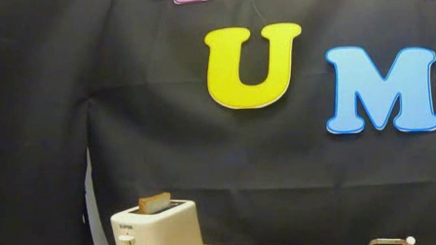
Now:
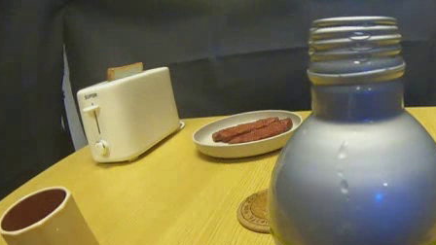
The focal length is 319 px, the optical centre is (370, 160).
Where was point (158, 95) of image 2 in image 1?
[186, 230]
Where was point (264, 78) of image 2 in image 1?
[283, 211]
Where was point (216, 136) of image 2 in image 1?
out of view
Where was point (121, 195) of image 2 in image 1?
out of view
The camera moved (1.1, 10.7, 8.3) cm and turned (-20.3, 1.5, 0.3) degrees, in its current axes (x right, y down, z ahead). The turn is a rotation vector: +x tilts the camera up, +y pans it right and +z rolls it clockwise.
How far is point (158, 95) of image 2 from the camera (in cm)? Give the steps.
Same point in image 1: (186, 230)
Lens distortion: too large to triangulate
Depth by eye ≈ 55.5 cm
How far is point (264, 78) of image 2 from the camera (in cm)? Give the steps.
Same point in image 1: (283, 211)
Lens distortion: too large to triangulate
Depth by eye ≈ 78.9 cm
